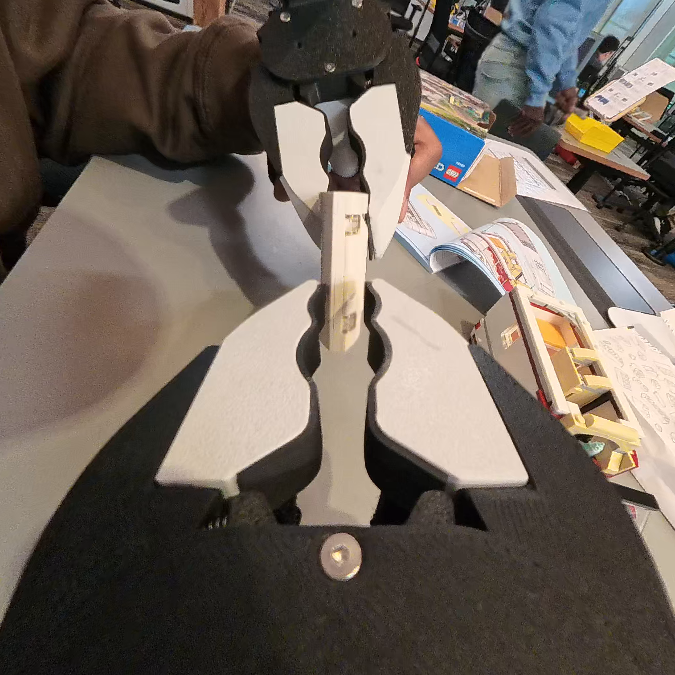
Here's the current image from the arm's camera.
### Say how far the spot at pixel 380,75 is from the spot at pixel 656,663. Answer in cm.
22.5 centimetres or so.

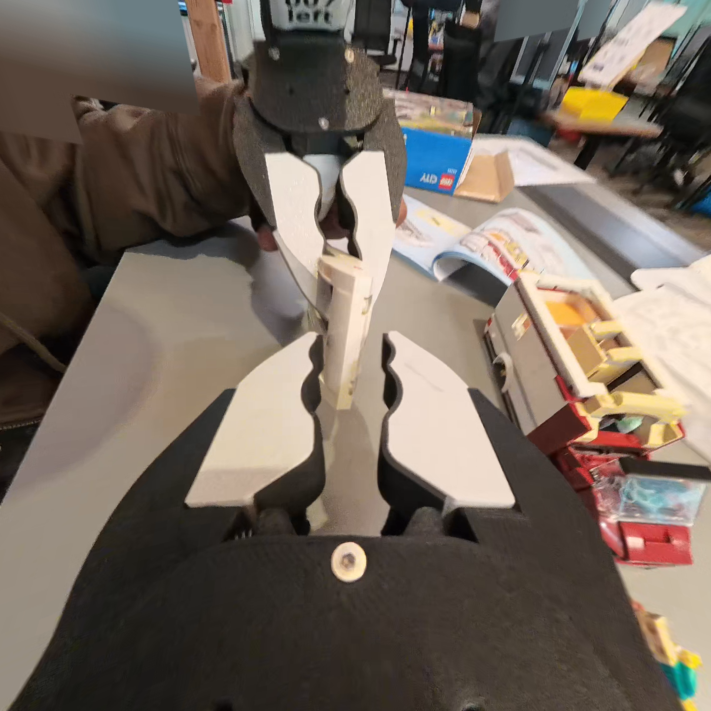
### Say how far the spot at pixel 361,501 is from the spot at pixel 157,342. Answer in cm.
20.1 centimetres or so.

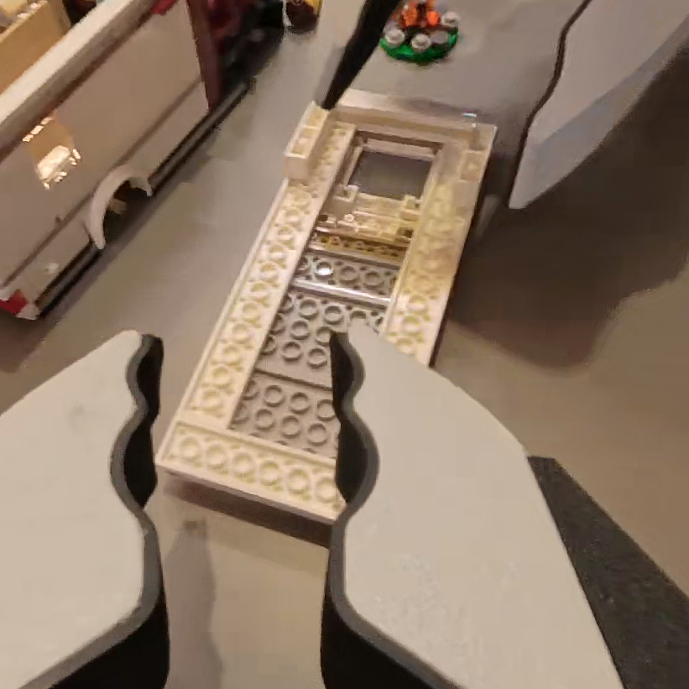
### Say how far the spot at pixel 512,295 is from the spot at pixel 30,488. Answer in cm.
17.7 centimetres or so.

